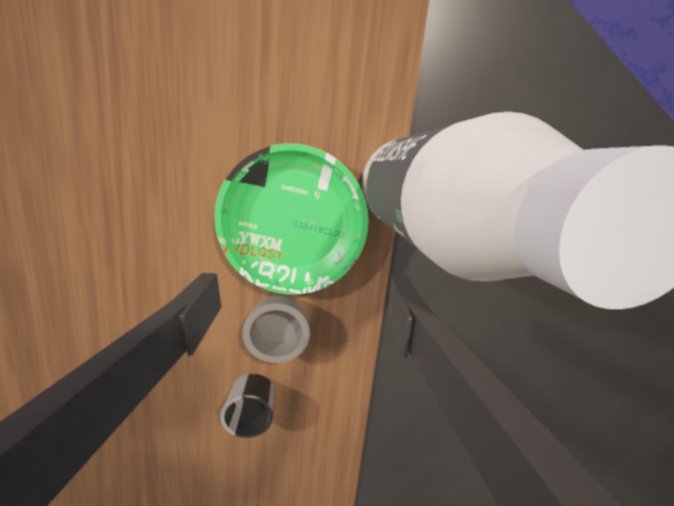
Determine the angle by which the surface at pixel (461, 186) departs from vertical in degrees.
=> 25°
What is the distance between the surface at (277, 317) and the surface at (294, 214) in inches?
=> 3 inches
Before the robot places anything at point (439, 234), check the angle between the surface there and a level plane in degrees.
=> 65°
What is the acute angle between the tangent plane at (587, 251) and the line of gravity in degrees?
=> 90°
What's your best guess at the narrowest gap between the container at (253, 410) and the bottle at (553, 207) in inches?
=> 5 inches
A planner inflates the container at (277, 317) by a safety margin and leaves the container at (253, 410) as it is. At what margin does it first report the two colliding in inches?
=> 1 inch
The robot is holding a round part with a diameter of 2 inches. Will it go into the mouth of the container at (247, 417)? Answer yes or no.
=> No
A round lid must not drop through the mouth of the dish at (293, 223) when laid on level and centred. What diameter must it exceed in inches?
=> 3 inches
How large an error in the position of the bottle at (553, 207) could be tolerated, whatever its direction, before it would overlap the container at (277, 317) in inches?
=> 3 inches
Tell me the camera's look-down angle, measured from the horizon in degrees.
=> 73°
